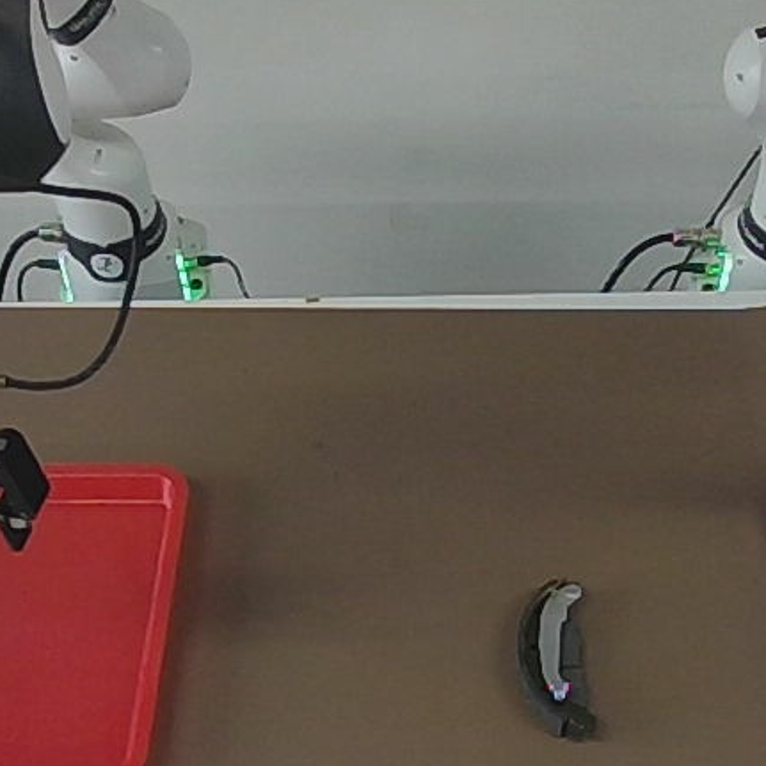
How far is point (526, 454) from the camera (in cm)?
112.5
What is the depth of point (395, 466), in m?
1.112
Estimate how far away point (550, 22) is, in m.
1.631
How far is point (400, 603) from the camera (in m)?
1.017
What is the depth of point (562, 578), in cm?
102.9
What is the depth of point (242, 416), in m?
1.146
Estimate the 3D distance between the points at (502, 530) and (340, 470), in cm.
17.8
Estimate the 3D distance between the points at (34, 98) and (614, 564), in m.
0.661
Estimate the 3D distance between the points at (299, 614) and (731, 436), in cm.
48.6
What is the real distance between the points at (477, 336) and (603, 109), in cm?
74.4
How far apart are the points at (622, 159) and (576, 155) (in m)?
0.081
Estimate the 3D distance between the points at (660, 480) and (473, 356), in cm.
25.5
